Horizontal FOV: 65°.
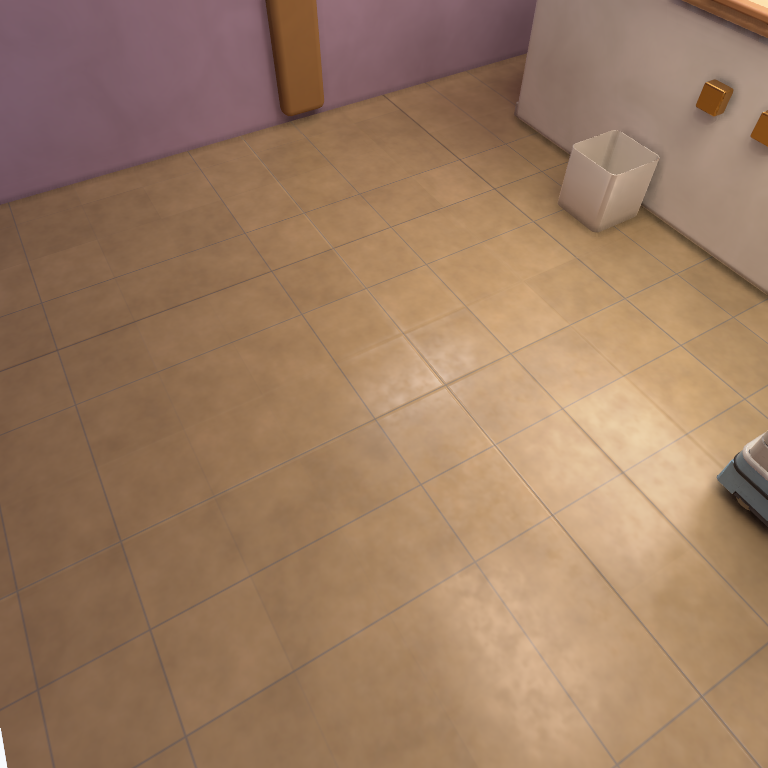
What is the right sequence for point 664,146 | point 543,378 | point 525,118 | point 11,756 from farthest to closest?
point 525,118
point 664,146
point 543,378
point 11,756

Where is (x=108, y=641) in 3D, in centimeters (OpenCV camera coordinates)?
(-76.2, 71.2, 164.9)

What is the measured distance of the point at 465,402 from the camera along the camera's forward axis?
7.059 ft

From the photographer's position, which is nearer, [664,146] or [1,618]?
[1,618]

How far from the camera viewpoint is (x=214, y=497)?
1919mm

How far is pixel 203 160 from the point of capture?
3110 millimetres

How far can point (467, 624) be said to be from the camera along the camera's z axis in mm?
1677

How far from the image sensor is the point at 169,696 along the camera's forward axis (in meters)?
1.56

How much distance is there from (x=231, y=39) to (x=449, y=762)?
10.185 ft

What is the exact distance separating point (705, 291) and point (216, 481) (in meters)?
2.10

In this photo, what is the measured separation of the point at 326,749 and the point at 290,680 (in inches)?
7.46

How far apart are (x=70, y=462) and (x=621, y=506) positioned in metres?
1.81

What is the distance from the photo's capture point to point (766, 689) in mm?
1576

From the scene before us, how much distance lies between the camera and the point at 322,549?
5.944ft

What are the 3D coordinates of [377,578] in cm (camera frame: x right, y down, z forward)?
(-1.9, 57.3, 175.7)

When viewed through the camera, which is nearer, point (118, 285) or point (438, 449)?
point (438, 449)

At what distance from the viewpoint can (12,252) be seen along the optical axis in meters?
2.66

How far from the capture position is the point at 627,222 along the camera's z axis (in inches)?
109.97

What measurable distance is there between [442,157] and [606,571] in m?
2.24

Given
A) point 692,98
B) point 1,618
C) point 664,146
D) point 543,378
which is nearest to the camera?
point 1,618

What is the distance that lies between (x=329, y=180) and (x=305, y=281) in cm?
74.6

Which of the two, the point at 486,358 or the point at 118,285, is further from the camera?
the point at 118,285

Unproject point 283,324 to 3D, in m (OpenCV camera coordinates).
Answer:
(-0.403, -0.238, 2.389)
